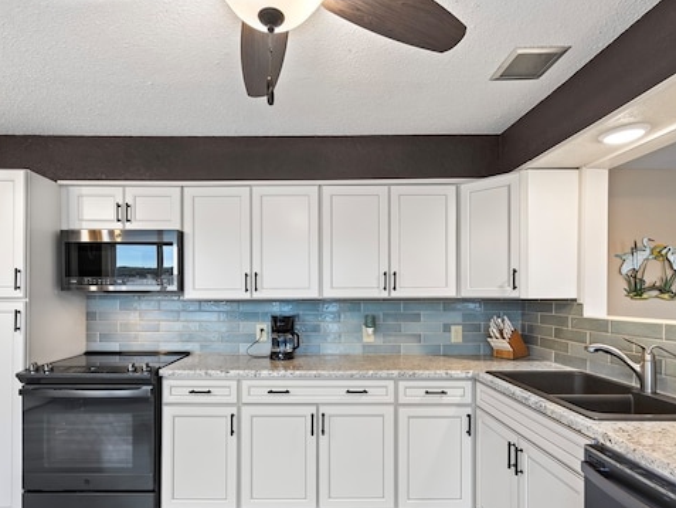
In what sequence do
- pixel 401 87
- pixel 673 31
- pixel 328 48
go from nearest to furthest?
pixel 673 31
pixel 328 48
pixel 401 87

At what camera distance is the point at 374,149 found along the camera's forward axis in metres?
3.10

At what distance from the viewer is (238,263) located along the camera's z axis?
2947 mm

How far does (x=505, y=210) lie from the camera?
112 inches

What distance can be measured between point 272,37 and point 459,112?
5.31ft

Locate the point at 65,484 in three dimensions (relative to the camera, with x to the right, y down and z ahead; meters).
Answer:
(-1.49, 1.26, 2.43)

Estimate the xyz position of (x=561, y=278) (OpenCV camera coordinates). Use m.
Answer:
(1.24, 0.14, 2.72)

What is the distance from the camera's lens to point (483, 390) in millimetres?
2551

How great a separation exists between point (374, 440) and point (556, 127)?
190 centimetres

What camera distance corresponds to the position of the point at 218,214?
2951mm

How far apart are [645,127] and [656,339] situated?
2.98 ft

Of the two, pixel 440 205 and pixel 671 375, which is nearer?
pixel 671 375

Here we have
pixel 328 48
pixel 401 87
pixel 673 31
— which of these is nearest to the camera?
pixel 673 31

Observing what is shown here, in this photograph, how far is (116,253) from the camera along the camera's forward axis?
9.08 feet

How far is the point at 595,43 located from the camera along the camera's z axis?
2010mm

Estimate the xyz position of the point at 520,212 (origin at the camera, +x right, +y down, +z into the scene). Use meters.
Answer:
(1.03, -0.23, 2.76)

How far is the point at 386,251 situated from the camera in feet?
9.89

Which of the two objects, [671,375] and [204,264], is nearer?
[671,375]

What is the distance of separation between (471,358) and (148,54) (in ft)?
8.28

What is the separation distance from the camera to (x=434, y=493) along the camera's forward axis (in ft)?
8.62

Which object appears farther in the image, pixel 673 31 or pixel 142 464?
pixel 142 464

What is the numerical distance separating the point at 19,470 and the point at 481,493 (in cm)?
254

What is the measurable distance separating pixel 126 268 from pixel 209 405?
0.96 meters
